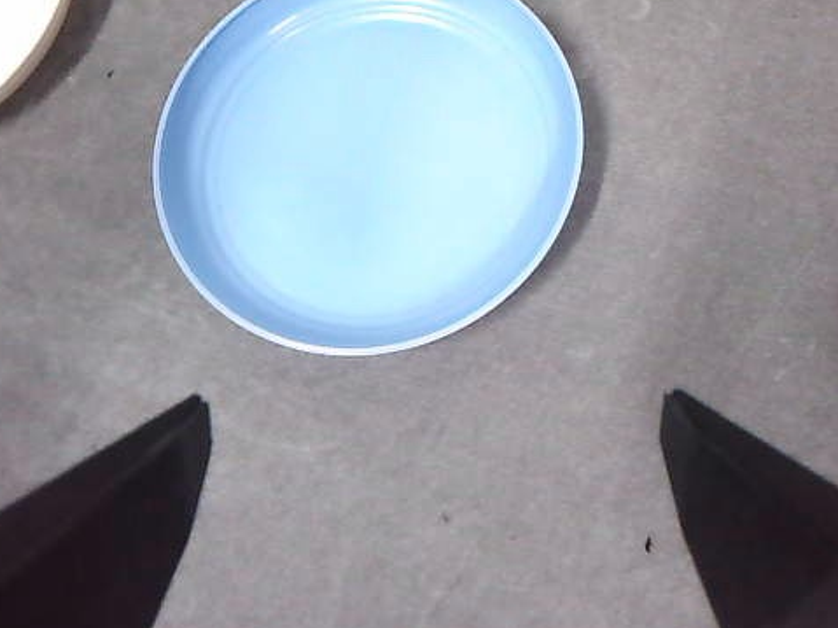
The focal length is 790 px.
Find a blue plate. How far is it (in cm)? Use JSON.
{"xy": [370, 149], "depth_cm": 38.1}
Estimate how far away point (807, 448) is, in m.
0.319
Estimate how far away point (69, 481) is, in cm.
9.3
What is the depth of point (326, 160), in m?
0.381
